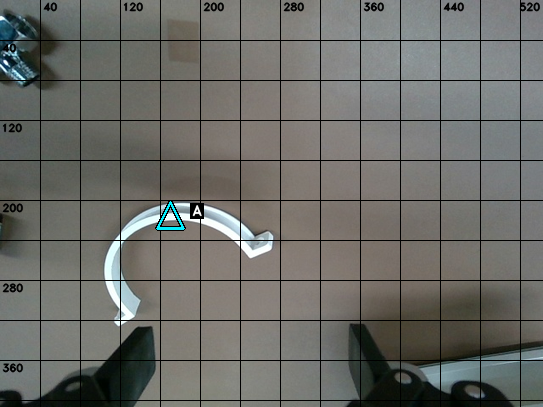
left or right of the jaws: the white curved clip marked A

left

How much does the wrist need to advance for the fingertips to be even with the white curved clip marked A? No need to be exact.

14 cm

